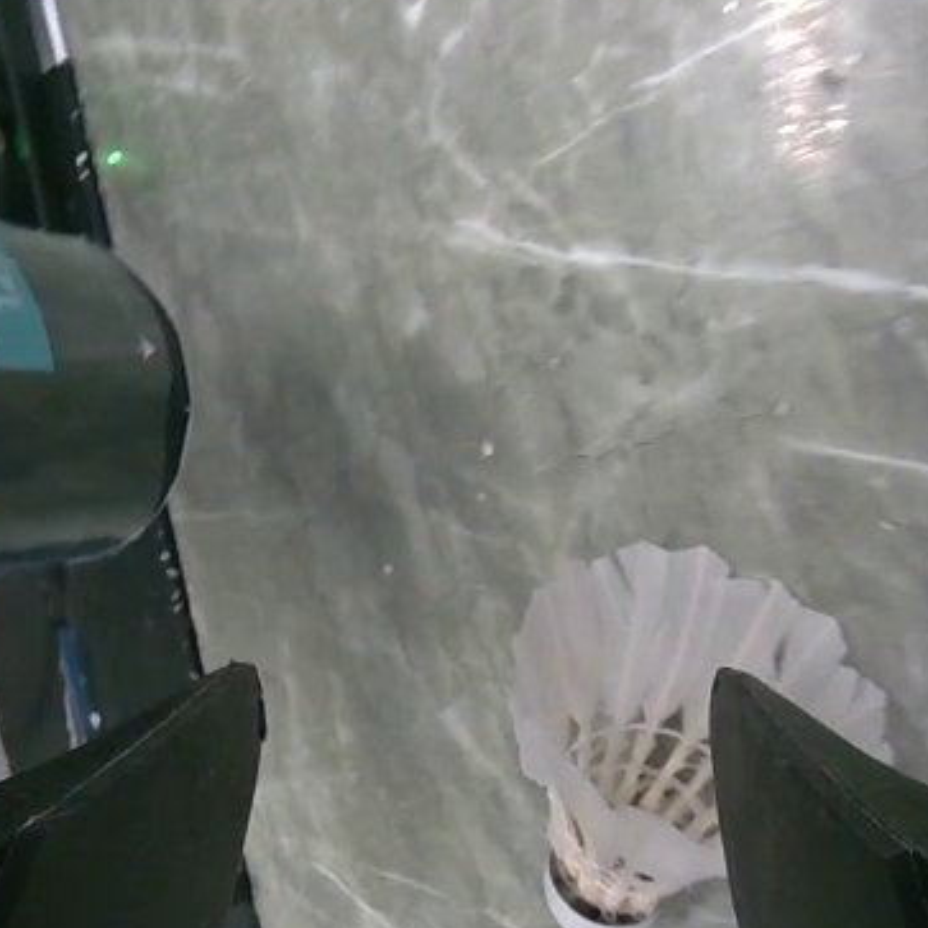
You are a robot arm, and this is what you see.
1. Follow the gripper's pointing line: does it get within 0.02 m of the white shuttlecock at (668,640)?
No
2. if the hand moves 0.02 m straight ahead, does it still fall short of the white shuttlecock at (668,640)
Yes
